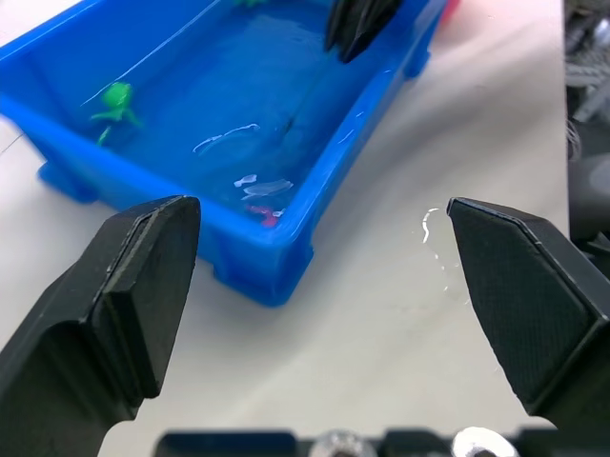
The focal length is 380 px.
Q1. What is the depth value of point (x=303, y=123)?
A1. 27.1 centimeters.

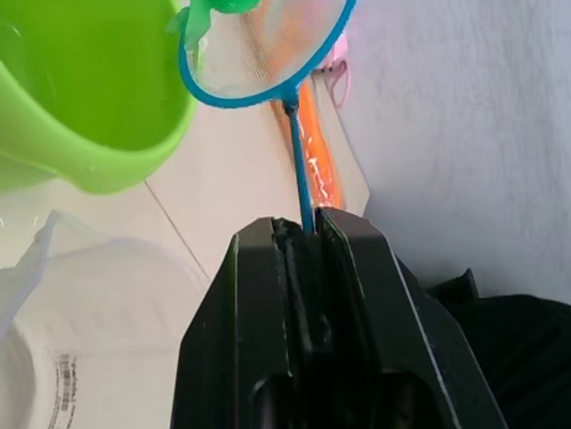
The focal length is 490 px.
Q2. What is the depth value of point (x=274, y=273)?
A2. 6.7 centimeters.

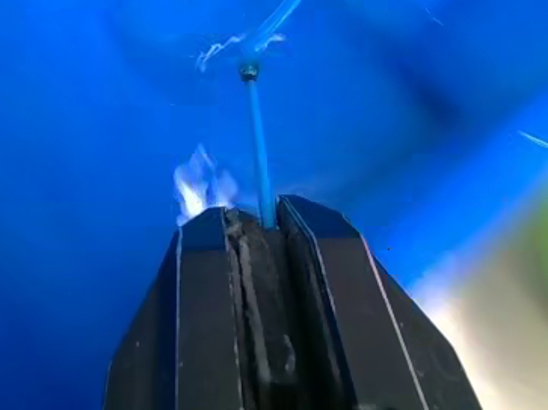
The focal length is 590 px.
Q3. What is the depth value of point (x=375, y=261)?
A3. 7.1 centimeters.

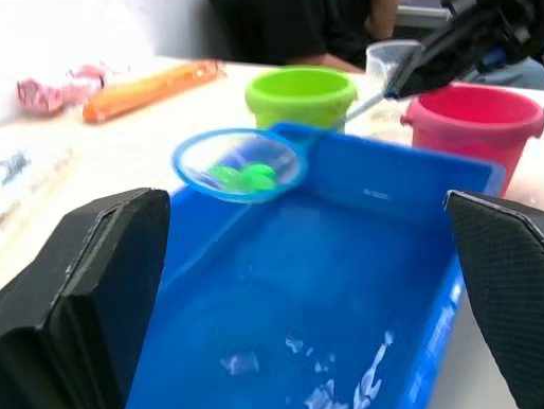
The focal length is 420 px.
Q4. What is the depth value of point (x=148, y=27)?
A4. 89.5 centimeters.

